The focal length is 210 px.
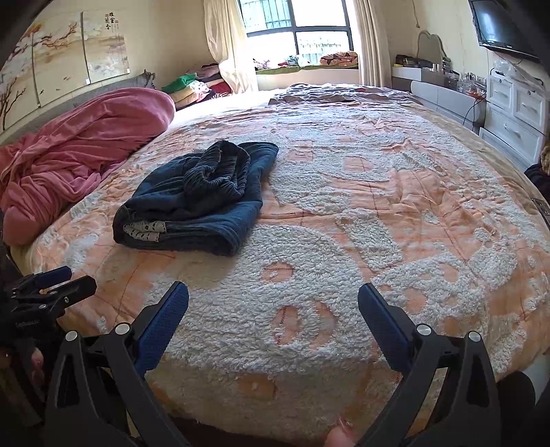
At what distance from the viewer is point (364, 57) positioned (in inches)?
71.46

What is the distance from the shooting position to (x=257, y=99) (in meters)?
1.112

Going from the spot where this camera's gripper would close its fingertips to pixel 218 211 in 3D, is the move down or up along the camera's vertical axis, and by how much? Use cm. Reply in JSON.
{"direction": "up", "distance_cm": 5.3}

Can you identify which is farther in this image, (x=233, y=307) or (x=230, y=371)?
(x=233, y=307)

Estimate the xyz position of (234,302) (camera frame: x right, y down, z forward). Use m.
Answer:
(-0.028, 0.057, 0.148)

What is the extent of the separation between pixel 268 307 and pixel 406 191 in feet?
0.697

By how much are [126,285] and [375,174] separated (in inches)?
13.36

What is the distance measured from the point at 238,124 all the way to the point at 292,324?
0.643m

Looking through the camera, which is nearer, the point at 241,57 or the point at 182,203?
the point at 182,203

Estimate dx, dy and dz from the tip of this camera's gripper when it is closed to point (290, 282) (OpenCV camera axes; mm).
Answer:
(12, 6, 24)

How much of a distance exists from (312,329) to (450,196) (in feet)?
0.792

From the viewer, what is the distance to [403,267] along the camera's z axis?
14.2cm

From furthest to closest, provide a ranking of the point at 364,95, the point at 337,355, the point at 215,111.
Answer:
the point at 215,111, the point at 364,95, the point at 337,355

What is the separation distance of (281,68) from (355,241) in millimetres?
2978

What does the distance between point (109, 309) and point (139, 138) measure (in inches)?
34.33

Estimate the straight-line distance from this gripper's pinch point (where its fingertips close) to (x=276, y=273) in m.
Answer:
0.035

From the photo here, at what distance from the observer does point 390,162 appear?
0.286 metres

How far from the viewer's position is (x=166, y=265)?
0.620ft

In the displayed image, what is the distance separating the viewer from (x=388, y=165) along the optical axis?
0.281 metres

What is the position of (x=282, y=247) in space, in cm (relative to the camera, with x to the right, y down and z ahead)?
(0.8, 1.9, 18.5)

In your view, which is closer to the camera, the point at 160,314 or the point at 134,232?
the point at 160,314

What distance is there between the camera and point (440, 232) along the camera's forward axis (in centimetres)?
16.4

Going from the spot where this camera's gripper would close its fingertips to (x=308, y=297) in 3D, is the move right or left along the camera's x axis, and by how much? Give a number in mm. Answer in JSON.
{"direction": "right", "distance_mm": 24}

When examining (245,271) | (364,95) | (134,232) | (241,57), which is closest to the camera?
(245,271)

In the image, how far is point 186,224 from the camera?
197 mm

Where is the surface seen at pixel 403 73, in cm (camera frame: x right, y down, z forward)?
(151.7, -177.9, 160.9)

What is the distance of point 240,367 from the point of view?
0.364 feet
